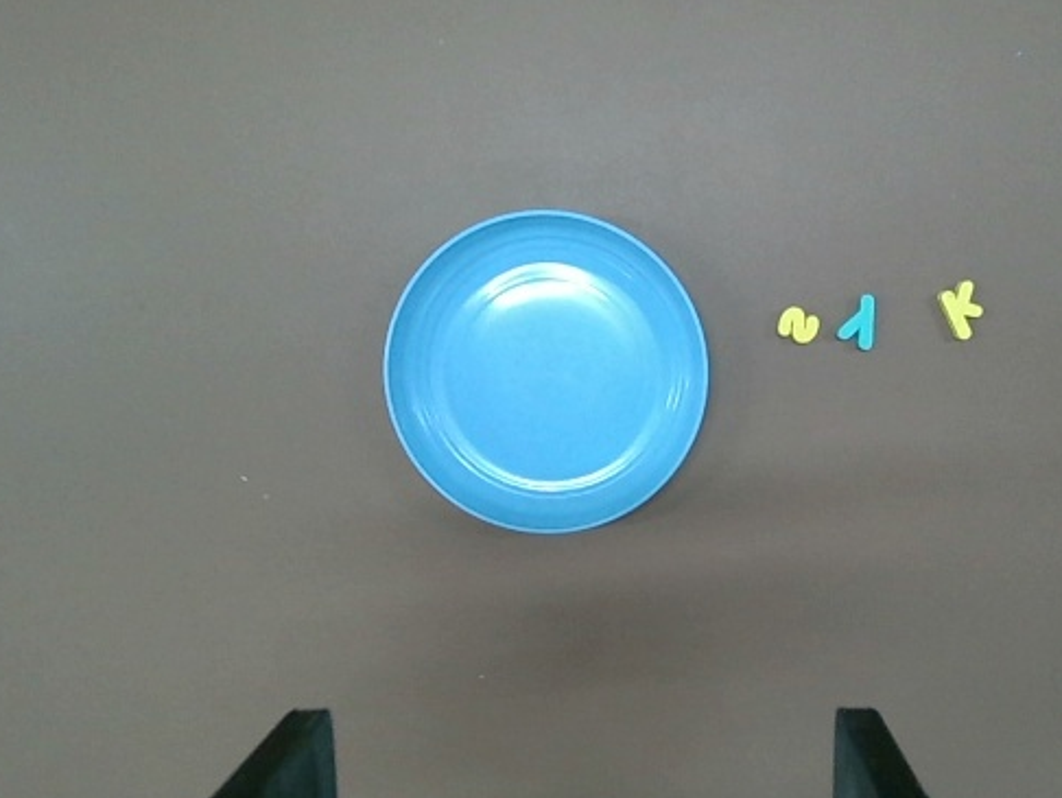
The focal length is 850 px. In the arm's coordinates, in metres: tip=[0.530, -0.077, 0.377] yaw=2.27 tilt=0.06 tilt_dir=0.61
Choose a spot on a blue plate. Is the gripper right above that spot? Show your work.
Blue plate: at (549, 374)
Where the gripper would land: (627, 416)
Gap right in the image ~ -0.049 m
Gap up in the image ~ 0.028 m
Image right, in the arm's axes = (cos(yaw), sin(yaw)) = (cos(2.27), sin(2.27)) = (-0.644, 0.765)
Image up, in the arm's axes = (-sin(yaw), cos(yaw)) = (-0.765, -0.644)
Move = gap right * image right + gap up * image up = -0.049 * (-0.644, 0.765) + 0.028 * (-0.765, -0.644) = (0.010, -0.056) m
Target = tip + move = (0.530, -0.077) + (0.010, -0.056) = (0.540, -0.133) m
Distance to move = sqrt(0.010**2 + (-0.056)**2) = 0.057 m
Lined up (within 0.02 m)? 0.057 >= 0.02, so no
